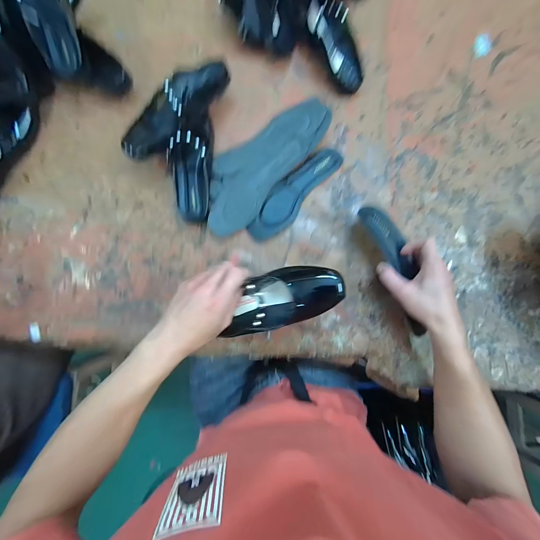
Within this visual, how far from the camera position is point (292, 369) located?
0.523 m

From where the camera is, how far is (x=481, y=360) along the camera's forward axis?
1.399ft

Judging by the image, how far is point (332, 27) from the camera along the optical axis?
1.499ft

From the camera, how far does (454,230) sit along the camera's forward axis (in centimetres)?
45.4

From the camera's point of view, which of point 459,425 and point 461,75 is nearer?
point 459,425

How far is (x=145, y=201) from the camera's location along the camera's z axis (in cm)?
47.4

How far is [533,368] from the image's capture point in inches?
16.65

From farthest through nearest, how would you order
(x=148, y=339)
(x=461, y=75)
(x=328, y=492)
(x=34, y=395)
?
1. (x=34, y=395)
2. (x=461, y=75)
3. (x=148, y=339)
4. (x=328, y=492)

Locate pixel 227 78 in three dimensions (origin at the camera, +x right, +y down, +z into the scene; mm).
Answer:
(-76, -340, 446)

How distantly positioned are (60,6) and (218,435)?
27.87 inches

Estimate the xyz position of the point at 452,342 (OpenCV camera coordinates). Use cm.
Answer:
(24.6, 9.8, 34.0)

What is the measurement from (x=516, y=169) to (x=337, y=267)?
375 mm

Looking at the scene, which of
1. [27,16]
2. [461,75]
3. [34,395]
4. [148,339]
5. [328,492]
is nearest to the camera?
[328,492]

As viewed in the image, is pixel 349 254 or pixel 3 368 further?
pixel 3 368

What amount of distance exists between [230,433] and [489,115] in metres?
0.717

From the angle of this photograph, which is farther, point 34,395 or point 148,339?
point 34,395

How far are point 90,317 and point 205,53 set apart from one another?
55.7 centimetres

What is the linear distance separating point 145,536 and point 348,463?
21.3 centimetres

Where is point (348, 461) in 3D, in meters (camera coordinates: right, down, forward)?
(0.091, 0.224, 0.294)

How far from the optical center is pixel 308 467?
0.280m

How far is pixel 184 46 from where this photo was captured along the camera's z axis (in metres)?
0.504

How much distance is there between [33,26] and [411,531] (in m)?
0.827

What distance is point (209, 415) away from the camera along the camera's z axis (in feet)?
1.661
